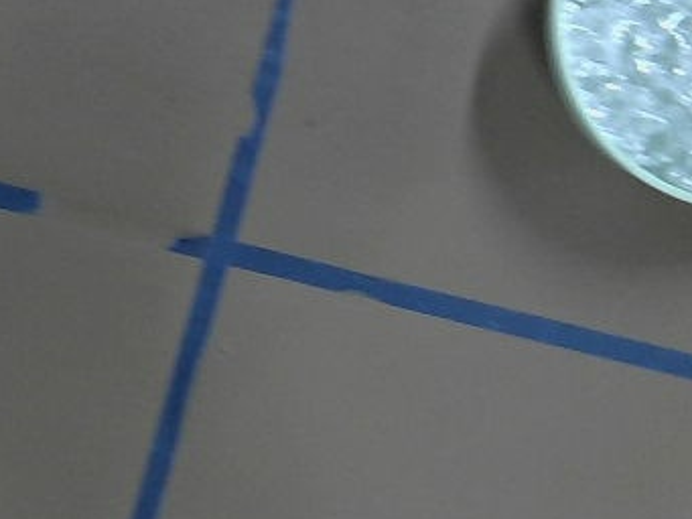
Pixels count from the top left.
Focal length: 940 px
Operator: Tell me the distance from the viewpoint to point (76, 453).
(1) 367 mm
(2) 571 mm
Robot: 1
Operator: What's the camera's distance to point (191, 193)?
(1) 82 mm
(2) 39 mm
(3) 363 mm
(4) 172 mm
Robot: 3
Operator: Kindly provide the distance between point (191, 193) and point (287, 69).
(1) 30 mm
(2) 61 mm
Robot: 2
Operator: Would you say point (222, 221) lies more than 820 mm from where the camera is?
(1) No
(2) Yes
Robot: 1
Operator: What distance separates point (80, 205) from the camera?
(1) 252 mm
(2) 359 mm
Robot: 2
Operator: Guess how far point (191, 288) is from the lens.
(1) 799 mm
(2) 366 mm
Robot: 2
Operator: Where along the depth axis is point (589, 436), counting from the camera?
(1) 386 mm
(2) 863 mm
(3) 1291 mm
(4) 577 mm
Robot: 1
Operator: If I drew a straight line from point (222, 221) to point (589, 436), how long would it be?
(1) 169 mm
(2) 111 mm
Robot: 1
